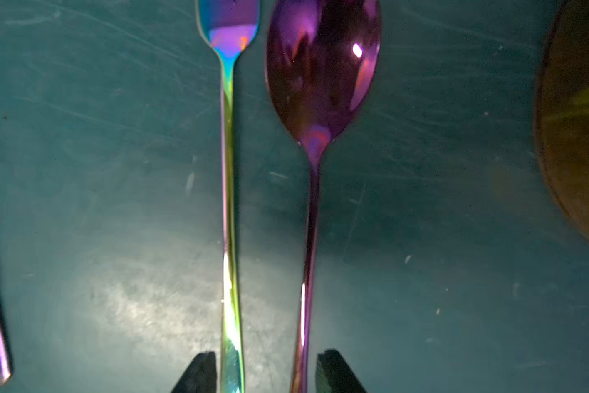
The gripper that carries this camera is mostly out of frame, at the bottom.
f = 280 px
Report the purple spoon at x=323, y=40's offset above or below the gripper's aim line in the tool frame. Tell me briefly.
It's 3.8 inches up in the gripper's frame.
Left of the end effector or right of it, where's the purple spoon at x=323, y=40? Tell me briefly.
The purple spoon at x=323, y=40 lies to the gripper's right.
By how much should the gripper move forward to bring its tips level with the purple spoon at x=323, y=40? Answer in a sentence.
The forward distance from the fingertips along the gripper's pointing direction to the purple spoon at x=323, y=40 is 2.2 inches.
